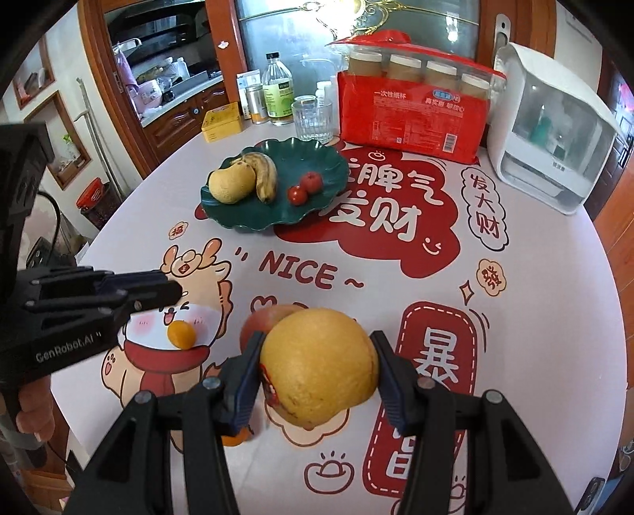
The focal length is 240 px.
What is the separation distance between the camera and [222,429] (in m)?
0.063

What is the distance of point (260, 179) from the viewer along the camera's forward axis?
334mm

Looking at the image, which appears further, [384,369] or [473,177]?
[473,177]

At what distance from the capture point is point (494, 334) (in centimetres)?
21.9

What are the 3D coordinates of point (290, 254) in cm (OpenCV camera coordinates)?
(-3.5, -2.3, 30.1)

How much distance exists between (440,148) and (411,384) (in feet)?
1.518

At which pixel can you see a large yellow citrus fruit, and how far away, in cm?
(317, 365), 8.8 cm

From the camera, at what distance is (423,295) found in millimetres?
256

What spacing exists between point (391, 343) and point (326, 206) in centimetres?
18.8

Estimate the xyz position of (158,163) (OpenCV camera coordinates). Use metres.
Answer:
(-0.906, -0.624, 1.054)

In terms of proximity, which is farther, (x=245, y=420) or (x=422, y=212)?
(x=422, y=212)

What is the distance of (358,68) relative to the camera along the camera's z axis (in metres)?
0.298

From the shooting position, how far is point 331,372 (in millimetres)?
87

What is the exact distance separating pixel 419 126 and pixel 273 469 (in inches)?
21.28

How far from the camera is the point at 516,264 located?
0.868 ft

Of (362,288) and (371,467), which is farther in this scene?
(362,288)

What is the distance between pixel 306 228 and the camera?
0.322m

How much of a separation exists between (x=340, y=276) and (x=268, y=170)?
198mm
